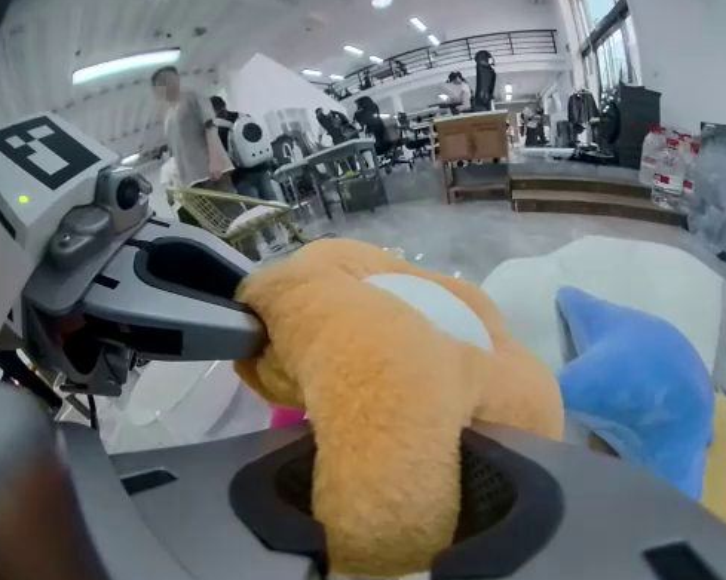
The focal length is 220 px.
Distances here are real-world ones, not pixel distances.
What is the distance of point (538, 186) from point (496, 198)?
1.308 ft

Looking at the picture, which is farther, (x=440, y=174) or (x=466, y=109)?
(x=440, y=174)

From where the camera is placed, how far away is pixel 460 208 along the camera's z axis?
1758 mm

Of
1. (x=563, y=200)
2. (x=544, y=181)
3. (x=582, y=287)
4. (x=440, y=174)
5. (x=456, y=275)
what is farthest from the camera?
(x=440, y=174)

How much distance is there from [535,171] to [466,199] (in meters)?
0.72

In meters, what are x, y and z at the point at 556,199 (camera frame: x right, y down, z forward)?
(1.381, -0.696, 1.216)

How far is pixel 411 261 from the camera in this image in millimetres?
1175

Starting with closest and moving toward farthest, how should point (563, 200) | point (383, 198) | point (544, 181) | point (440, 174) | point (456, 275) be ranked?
point (456, 275) < point (563, 200) < point (544, 181) < point (440, 174) < point (383, 198)

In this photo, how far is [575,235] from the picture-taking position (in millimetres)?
933

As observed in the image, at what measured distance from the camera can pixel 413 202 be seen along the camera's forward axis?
7.548ft

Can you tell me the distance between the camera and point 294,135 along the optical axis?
2.76 metres

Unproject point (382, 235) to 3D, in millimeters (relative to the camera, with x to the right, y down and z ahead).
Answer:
(141, -421, 1686)

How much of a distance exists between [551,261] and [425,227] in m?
1.25

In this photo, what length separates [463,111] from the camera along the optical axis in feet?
5.43

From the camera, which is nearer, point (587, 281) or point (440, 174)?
point (587, 281)

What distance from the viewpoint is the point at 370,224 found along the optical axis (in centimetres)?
202.0

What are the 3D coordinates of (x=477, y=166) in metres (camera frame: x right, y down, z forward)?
(1.080, -1.236, 1.869)

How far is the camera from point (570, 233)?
37.69 inches

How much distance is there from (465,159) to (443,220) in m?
0.63

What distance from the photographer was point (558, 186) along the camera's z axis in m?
1.32

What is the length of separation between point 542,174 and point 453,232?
3.827 ft

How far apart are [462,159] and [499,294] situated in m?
1.82

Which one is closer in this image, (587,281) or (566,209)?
(587,281)
